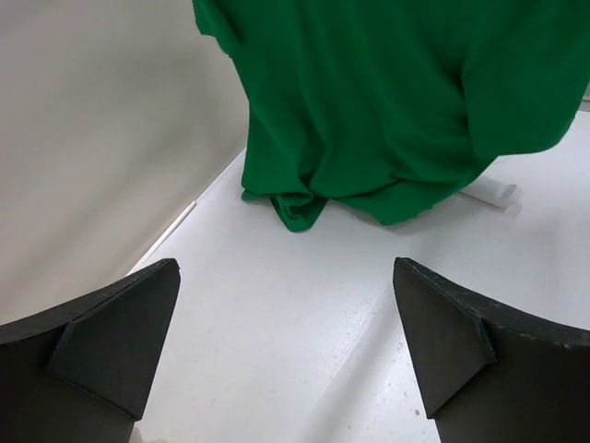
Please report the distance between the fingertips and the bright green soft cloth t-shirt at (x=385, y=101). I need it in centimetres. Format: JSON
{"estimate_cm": 38.1}
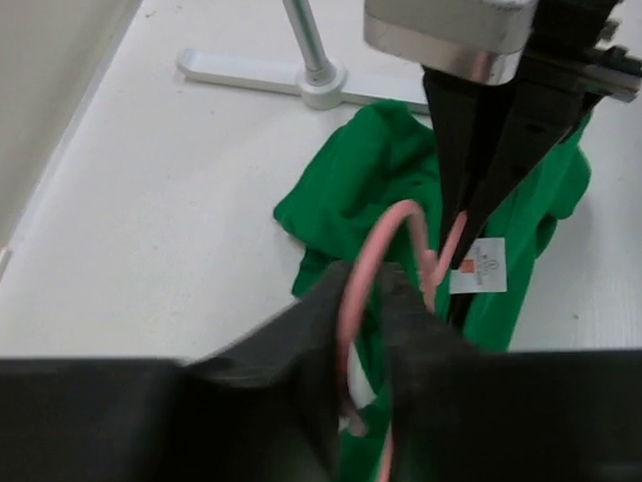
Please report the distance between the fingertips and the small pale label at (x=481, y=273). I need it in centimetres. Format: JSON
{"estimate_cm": 14.1}
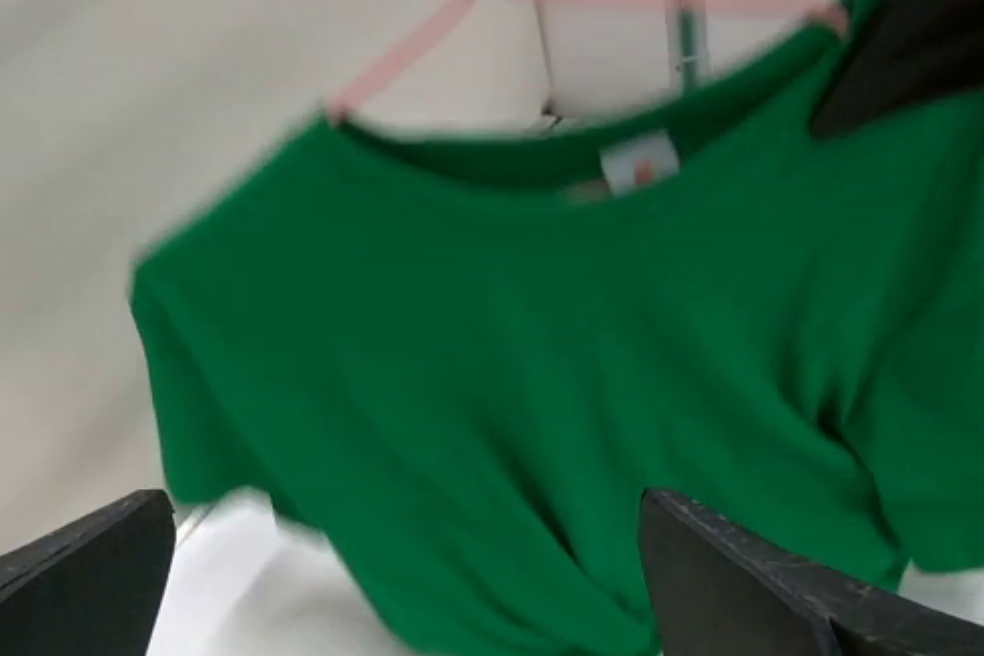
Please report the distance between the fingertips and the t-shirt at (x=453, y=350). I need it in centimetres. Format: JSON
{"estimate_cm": 25.4}
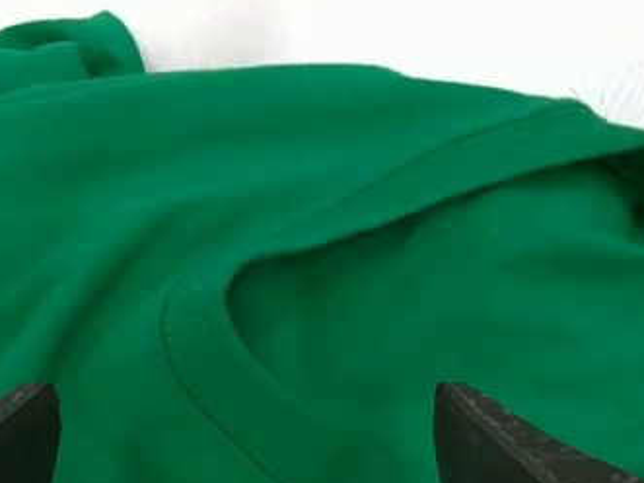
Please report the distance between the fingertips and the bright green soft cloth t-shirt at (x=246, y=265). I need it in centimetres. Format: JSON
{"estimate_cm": 3.7}
